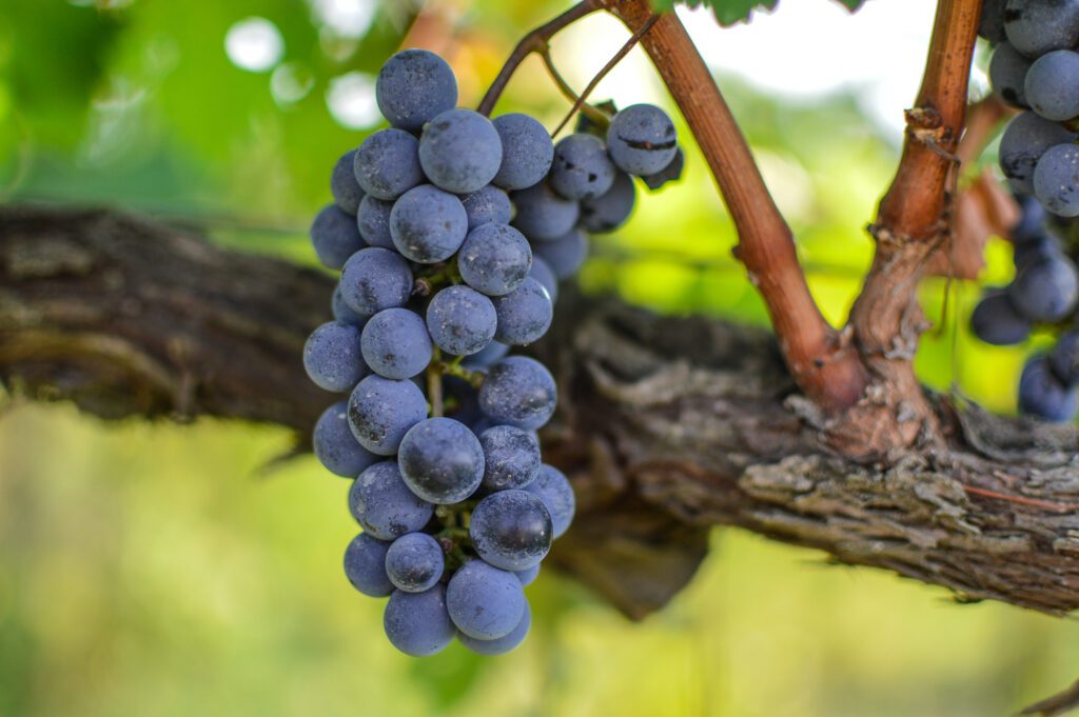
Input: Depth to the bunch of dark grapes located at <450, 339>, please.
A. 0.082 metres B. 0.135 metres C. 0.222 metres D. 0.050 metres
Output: C
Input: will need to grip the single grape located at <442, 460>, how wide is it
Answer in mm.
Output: 15 millimetres
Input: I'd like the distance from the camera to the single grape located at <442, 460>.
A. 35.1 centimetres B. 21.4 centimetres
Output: B
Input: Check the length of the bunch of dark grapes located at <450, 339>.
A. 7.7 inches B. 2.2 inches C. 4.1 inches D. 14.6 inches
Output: C
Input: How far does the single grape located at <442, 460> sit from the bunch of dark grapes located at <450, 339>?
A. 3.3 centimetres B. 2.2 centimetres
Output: B
